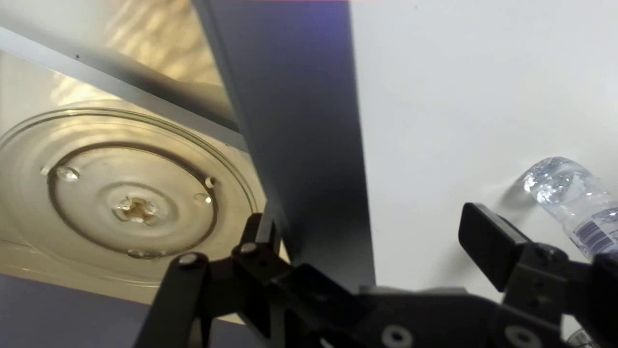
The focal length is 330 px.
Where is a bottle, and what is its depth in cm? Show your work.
Position in the image: (567, 190)
Endpoints: (560, 222), (602, 184)
Span in pixels = sqrt((602 - 560)**2 + (222 - 184)**2) = 57 px
Real span ~ 6.3 cm
Distance from the camera = focal length * real span / span in pixels = 330 * 6.3 / 57 = 36.5 cm
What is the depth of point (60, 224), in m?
0.38
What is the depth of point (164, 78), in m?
0.32
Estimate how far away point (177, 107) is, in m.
0.33
